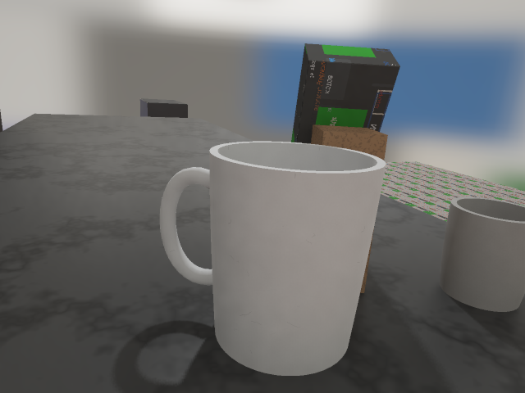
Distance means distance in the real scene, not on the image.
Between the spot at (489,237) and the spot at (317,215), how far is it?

16 centimeters

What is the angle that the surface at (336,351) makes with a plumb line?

4 deg

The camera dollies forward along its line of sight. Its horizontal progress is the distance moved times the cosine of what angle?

16 deg

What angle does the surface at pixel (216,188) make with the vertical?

2 deg

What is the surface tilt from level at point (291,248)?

87 deg

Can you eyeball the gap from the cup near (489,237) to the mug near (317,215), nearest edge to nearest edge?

9 centimeters

